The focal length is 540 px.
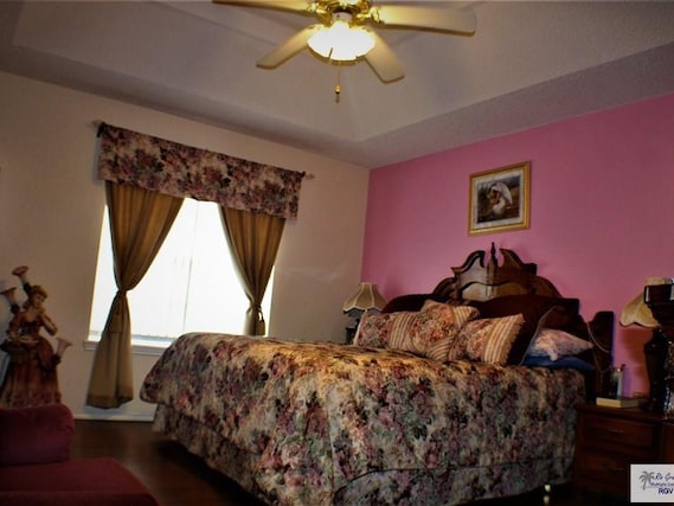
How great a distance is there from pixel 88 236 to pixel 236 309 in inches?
55.4

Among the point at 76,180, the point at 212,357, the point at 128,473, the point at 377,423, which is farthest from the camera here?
the point at 76,180

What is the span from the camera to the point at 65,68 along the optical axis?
12.6 ft

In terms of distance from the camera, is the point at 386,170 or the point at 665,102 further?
the point at 386,170

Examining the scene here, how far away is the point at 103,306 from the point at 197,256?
87 cm

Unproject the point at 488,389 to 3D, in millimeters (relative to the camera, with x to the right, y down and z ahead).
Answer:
(744, 669, 2635)

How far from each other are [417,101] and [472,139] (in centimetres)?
69

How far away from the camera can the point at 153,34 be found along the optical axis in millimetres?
3771

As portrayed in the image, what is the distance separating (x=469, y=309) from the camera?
354 centimetres

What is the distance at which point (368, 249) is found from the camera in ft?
18.5

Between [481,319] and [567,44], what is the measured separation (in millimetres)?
1736

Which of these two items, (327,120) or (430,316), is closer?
(430,316)

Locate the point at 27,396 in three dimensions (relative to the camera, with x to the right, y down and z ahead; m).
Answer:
(-2.05, 0.95, 3.58)

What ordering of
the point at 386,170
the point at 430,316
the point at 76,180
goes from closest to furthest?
the point at 430,316
the point at 76,180
the point at 386,170

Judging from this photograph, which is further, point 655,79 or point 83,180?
point 83,180

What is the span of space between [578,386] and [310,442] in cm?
180

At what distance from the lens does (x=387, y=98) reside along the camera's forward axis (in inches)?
172

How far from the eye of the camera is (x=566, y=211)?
3.86 m

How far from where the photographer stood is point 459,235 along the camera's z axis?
4627 millimetres

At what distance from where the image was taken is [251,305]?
4.88m

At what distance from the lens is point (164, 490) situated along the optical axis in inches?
103

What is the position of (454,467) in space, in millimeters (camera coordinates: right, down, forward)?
(532, 972, 2435)

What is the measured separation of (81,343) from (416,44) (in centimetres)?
337
